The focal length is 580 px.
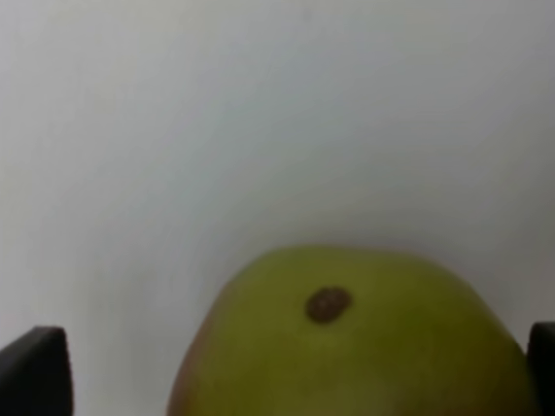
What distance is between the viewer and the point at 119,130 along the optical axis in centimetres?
12.9

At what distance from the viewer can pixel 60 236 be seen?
0.448ft

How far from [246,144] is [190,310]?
1.78 inches

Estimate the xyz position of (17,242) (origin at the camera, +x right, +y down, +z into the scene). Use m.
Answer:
(-0.060, 0.008, 0.136)

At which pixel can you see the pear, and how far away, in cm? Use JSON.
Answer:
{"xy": [349, 350], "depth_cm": 9.4}

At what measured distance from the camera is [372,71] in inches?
5.15

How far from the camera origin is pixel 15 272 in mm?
138

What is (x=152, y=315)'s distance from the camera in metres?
0.147

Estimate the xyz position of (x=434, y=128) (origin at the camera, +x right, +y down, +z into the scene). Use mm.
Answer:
(37, -19, 137)

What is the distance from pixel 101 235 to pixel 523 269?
0.353ft

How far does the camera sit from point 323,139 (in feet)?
0.444

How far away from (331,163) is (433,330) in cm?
5.2

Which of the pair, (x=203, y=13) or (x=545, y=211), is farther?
(x=545, y=211)

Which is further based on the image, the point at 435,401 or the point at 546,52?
the point at 546,52

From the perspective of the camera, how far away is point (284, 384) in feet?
0.306

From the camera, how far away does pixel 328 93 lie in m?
0.131

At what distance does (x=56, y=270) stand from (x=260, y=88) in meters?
0.064

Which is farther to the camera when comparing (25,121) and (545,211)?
(545,211)
